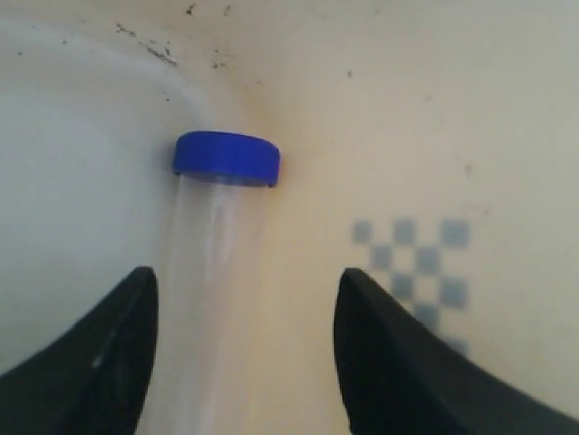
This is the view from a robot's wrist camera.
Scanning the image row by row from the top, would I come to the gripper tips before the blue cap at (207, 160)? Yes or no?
no

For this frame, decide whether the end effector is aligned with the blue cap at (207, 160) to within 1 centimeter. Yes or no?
no

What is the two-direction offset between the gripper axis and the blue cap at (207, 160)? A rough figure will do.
left: 1 centimeter; up: 2 centimeters

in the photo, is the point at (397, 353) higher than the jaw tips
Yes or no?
no

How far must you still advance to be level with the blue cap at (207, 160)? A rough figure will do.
4 centimeters

